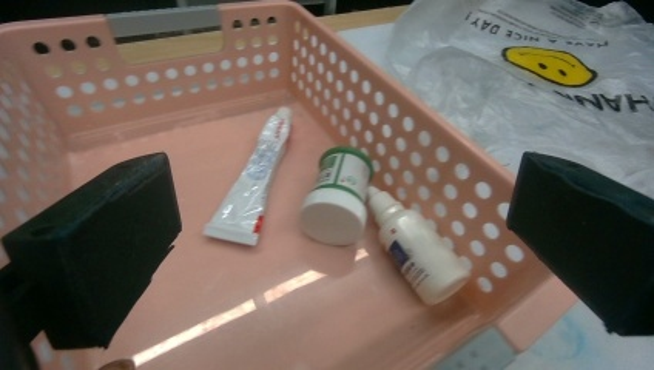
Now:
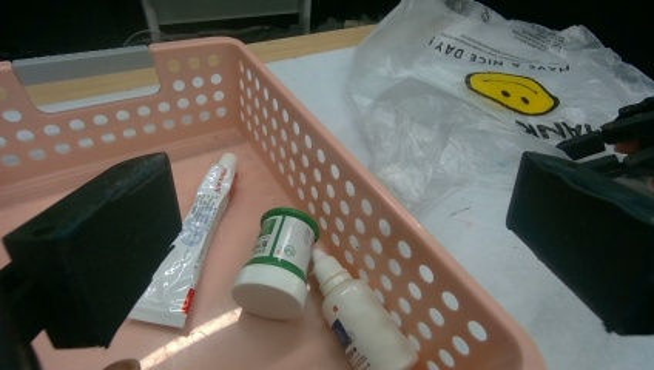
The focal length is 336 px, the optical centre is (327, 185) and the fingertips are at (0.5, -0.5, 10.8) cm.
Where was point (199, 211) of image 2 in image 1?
[262, 153]
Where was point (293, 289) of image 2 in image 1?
[357, 209]
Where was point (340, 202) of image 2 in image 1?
[396, 141]
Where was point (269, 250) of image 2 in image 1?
[333, 179]
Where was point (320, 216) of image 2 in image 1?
[373, 159]
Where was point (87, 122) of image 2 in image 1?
[160, 75]
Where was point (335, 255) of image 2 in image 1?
[388, 191]
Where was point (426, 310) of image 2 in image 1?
[480, 228]
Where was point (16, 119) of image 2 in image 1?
[104, 67]
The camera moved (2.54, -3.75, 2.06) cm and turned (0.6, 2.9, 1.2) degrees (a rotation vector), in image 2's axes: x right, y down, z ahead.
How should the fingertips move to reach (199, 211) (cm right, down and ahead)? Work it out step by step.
Match in image 1: (262, 153)
Lens distortion: small
Without the rotation = (262, 153) rotated by (-0.6, -2.9, -1.2) degrees = (244, 158)
Disparity in y = 158 - 211 = -53 px
Pixels from centre = 158 - 185 = -27 px
Depth = (focal length * move down - pixels from centre * move ahead) / disparity = (336 * (-3.75) - (-27) * 2.06) / (-53) = (-1260 - (-55.62)) / (-53) = -1204.38 / (-53) = 22.7 cm
Right of the camera = (x - centre x) * depth / focal length = (199 - 327) * 22.7 / 336 = -8.6 cm
Down from the camera = (y - centre y) * depth / focal length = (211 - 185) * 22.7 / 336 = 1.8 cm
From the fingertips = (right, down, depth) - fingertips = (-8.6, 1.8, 22.7) - (0.5, -0.5, 10.8) = (-9.1, 2.3, 11.9) cm
Between the fingers? no
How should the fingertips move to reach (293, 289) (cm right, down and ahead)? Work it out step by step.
Match in image 1: (357, 209)
Lens distortion: small
Without the rotation = (357, 209) rotated by (-0.6, -2.9, -1.2) degrees = (340, 212)
Disparity in y = 212 - 289 = -77 px
Pixels from centre = 212 - 185 = 27 px
Depth = (focal length * move down - pixels from centre * move ahead) / disparity = (336 * (-3.75) - 27 * 2.06) / (-77) = (-1260 - 55.62) / (-77) = -1315.62 / (-77) = 17.1 cm
Right of the camera = (x - centre x) * depth / focal length = (293 - 327) * 17.1 / 336 = -1.7 cm
Down from the camera = (y - centre y) * depth / focal length = (289 - 185) * 17.1 / 336 = 5.3 cm
From the fingertips = (right, down, depth) - fingertips = (-1.7, 5.3, 17.1) - (0.5, -0.5, 10.8) = (-2.2, 5.8, 6.3) cm
Between the fingers? no
